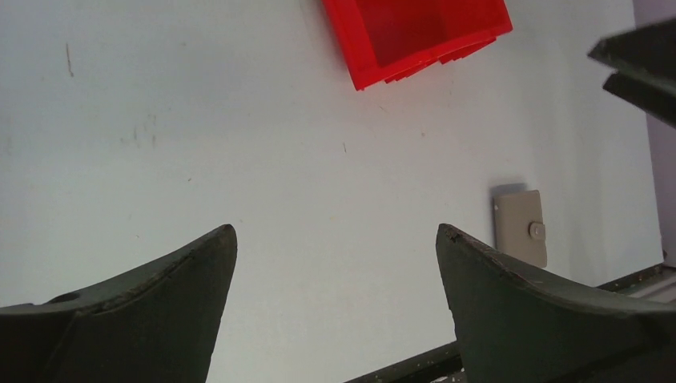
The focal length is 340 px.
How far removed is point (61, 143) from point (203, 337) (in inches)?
9.28

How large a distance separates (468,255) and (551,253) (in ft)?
1.529

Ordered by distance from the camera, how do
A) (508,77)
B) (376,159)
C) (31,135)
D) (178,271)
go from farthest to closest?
(508,77) → (376,159) → (31,135) → (178,271)

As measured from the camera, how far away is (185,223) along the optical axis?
29.2cm

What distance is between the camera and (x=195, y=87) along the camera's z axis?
30.0 cm

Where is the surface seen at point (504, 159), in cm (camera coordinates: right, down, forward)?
(22.4, -4.2, 46.0)

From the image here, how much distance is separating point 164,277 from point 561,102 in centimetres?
60.2

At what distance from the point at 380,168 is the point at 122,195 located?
0.243 meters

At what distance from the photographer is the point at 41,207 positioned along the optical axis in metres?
0.251

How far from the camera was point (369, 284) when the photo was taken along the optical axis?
0.363 metres

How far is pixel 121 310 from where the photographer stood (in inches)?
2.79

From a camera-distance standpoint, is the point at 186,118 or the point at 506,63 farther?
the point at 506,63

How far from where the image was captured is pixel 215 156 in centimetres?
30.5

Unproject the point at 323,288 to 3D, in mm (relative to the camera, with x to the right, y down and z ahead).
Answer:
(-14, 96, 341)

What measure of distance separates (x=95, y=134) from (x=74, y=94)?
0.033m

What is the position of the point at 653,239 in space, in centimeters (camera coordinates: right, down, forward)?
(57.1, 8.6, 61.4)

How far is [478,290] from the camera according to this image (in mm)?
104

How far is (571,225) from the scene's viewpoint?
20.25 inches

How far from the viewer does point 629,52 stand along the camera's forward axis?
0.212 meters

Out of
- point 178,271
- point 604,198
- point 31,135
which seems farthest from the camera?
point 604,198

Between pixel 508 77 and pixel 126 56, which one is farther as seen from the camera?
pixel 508 77

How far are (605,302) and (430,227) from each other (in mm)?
340

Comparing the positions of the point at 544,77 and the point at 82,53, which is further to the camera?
the point at 544,77
